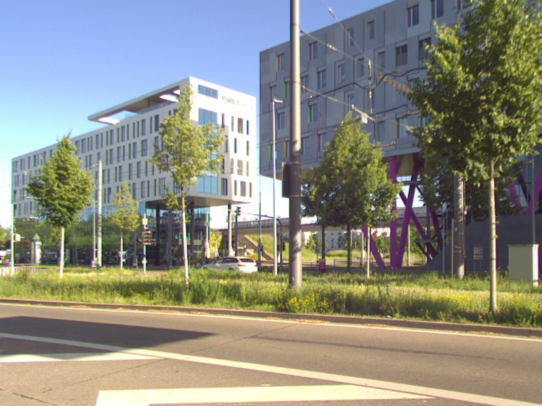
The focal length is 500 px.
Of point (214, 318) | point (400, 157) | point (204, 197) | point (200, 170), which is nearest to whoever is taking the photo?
point (214, 318)

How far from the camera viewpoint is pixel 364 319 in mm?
9230

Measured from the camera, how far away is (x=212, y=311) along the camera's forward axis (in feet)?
36.9

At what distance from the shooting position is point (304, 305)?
33.7 ft

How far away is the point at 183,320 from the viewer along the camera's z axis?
34.8ft

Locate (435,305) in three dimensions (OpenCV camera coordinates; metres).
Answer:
(3.20, 1.94, 9.46)

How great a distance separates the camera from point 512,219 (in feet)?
143

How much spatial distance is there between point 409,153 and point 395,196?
30001mm

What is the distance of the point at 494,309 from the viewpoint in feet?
32.5

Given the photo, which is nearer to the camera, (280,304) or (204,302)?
(280,304)

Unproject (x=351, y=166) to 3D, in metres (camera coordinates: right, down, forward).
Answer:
(6.92, -3.02, 42.68)

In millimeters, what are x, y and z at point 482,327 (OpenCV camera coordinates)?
(3477, 1979, 7949)

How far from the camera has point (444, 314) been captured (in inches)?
343

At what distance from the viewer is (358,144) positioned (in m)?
43.1

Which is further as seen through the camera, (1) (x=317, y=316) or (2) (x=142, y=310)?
(2) (x=142, y=310)

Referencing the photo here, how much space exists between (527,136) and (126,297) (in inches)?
432

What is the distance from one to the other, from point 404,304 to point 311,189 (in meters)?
36.5

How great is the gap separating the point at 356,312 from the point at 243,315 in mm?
2487

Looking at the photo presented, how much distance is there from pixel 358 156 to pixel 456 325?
35697 mm

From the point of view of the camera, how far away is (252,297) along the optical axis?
481 inches

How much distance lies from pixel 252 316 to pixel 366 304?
8.03 ft

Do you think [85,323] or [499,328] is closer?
[499,328]

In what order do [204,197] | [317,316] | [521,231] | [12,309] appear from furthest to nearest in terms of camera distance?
[204,197] → [521,231] → [12,309] → [317,316]
